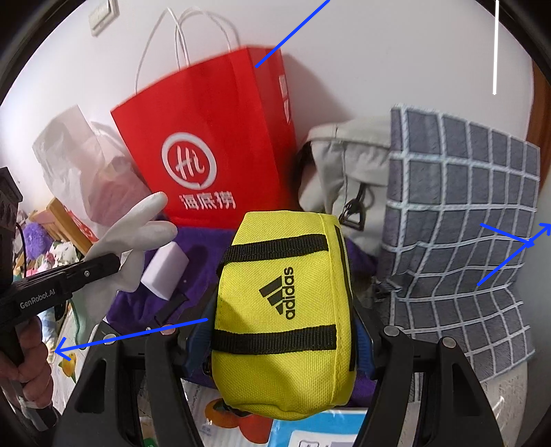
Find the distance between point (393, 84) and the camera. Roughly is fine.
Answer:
8 inches
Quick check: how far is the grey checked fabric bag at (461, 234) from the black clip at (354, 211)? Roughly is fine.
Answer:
5 inches
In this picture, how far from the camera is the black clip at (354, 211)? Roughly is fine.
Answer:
10 inches
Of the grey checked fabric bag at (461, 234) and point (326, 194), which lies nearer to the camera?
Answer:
The grey checked fabric bag at (461, 234)
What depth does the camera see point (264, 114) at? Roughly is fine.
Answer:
7 inches
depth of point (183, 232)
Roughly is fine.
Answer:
13 inches
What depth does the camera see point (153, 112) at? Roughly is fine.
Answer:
8 inches
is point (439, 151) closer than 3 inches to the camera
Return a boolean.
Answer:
False
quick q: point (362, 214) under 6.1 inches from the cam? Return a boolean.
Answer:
False
